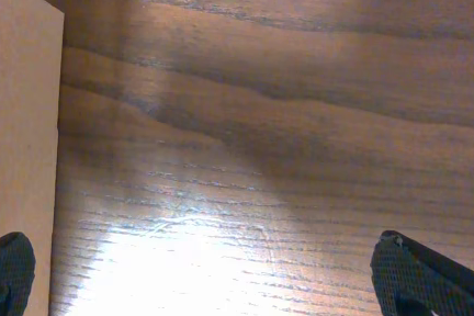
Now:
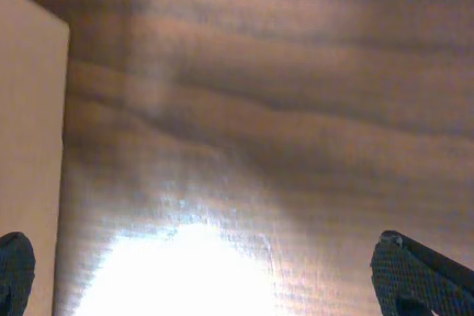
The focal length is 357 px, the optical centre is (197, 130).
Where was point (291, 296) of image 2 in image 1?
[290, 287]
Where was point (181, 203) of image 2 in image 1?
[179, 194]
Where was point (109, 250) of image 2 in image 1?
[106, 242]
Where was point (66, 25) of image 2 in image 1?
[61, 13]
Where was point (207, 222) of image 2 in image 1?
[206, 213]
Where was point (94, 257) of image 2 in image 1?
[92, 249]
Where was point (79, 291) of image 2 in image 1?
[75, 283]
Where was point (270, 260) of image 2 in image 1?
[269, 251]
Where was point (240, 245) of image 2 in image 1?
[239, 236]
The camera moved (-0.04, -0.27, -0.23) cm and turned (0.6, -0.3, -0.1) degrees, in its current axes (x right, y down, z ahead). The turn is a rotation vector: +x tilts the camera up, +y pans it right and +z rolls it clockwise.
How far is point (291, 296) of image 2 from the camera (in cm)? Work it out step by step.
In image 1: (290, 287)
Lens distortion: small
Without the rotation = (290, 287) rotated by (-0.6, 0.3, 0.1) degrees = (292, 292)
Disparity in y = 292 - 296 = -4 px, too small to triangulate
Depth by eye ≈ 13.4 cm
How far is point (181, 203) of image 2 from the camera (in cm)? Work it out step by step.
In image 1: (179, 194)
Lens distortion: small
Without the rotation = (179, 194) rotated by (-0.6, 0.3, 0.1) degrees = (181, 198)
Disparity in y = 198 - 203 = -5 px, too small to triangulate
Depth by eye ≈ 14.2 cm
